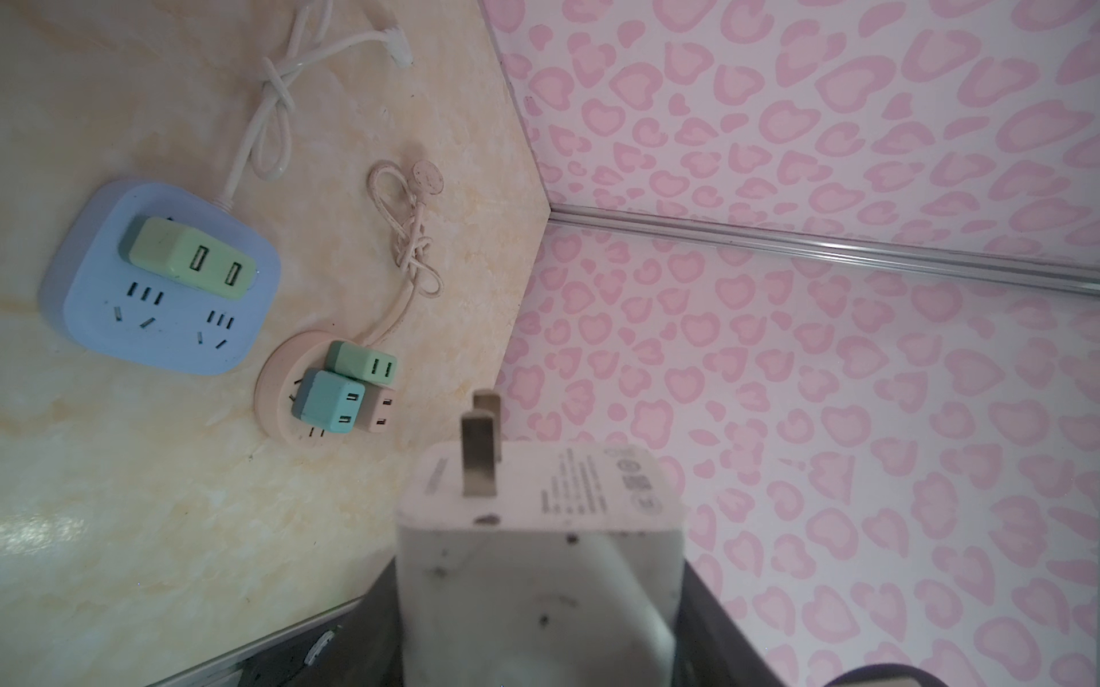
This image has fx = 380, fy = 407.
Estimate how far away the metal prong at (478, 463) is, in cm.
6.6
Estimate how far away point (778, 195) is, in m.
0.666
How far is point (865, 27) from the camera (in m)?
0.423
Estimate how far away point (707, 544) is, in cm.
66.2
